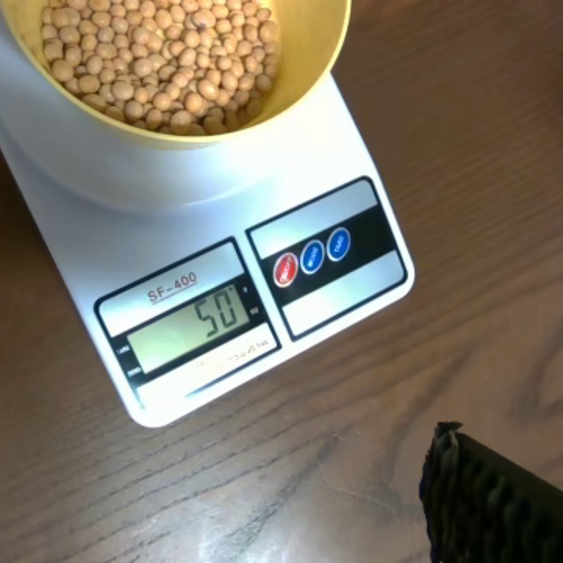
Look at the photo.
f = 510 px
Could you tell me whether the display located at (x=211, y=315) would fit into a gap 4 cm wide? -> Yes.
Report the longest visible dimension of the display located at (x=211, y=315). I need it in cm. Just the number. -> 5.1
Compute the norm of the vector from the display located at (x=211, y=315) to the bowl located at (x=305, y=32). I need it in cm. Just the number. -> 12.2
